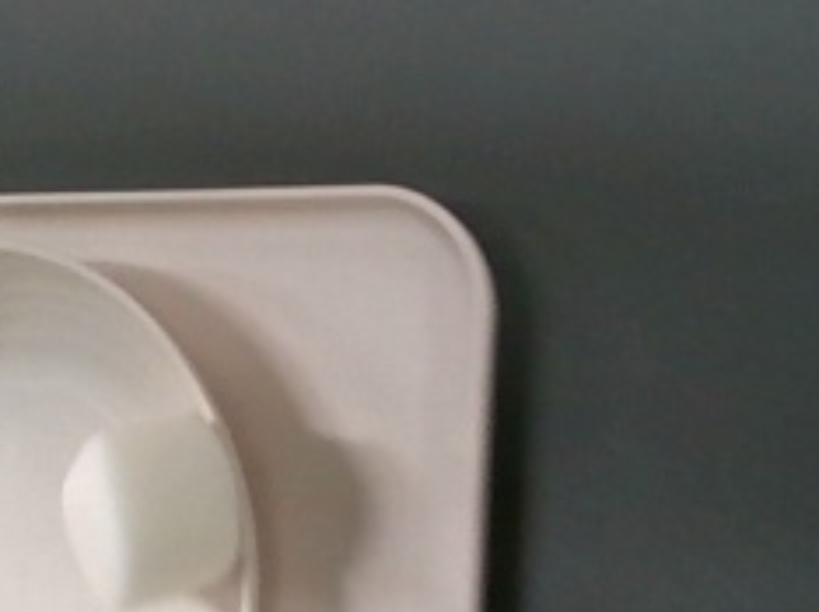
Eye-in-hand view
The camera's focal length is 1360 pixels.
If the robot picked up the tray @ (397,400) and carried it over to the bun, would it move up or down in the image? Down
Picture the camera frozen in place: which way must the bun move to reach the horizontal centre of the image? Right
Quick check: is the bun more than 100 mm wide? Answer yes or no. No
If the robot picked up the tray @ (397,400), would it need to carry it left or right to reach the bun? Left
